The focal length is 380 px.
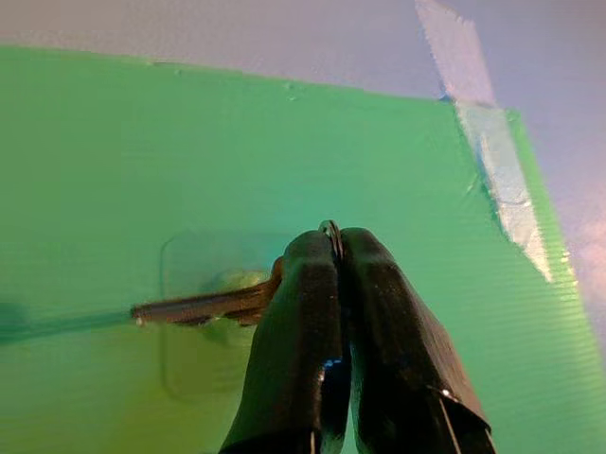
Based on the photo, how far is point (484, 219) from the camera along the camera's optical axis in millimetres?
194

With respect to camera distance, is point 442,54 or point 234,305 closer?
point 234,305

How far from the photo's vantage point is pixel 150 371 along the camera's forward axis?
0.11 meters

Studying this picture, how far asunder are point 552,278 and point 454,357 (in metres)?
0.18

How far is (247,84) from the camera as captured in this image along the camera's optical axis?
165mm

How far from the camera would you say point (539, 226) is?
211mm

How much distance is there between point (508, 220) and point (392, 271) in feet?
0.52

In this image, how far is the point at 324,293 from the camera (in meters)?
0.07

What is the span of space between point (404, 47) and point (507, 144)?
0.270ft

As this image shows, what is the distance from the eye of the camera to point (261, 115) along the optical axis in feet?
0.53

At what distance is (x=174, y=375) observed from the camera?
0.11m

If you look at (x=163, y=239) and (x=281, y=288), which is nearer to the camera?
(x=281, y=288)

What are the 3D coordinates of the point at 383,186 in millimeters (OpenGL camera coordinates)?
(37, 16, -174)

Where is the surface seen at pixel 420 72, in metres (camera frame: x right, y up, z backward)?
(0.066, 0.084, -0.213)

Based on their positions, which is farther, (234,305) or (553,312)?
(553,312)

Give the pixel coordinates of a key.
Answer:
(204, 308)

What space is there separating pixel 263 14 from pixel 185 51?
0.05 meters

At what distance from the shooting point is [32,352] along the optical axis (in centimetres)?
10.4
